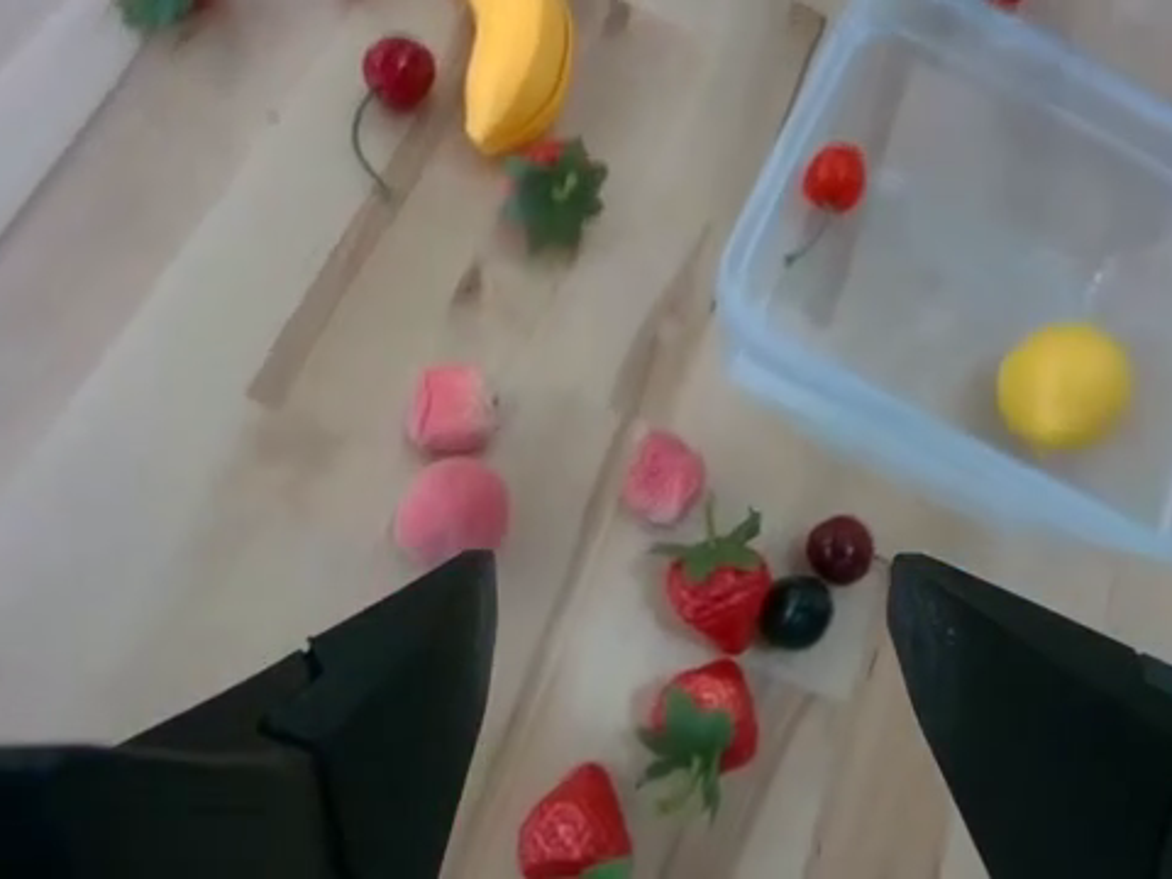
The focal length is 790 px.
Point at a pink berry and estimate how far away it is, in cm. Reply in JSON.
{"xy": [662, 484], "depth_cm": 25.3}
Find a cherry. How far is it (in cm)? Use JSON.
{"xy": [838, 550], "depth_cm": 25.6}
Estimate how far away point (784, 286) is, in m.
0.304
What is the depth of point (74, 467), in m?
0.238
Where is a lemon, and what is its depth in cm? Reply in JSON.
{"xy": [1065, 374], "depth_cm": 26.7}
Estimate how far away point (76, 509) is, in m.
0.234
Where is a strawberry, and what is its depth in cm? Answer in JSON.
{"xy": [577, 846], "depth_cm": 20.7}
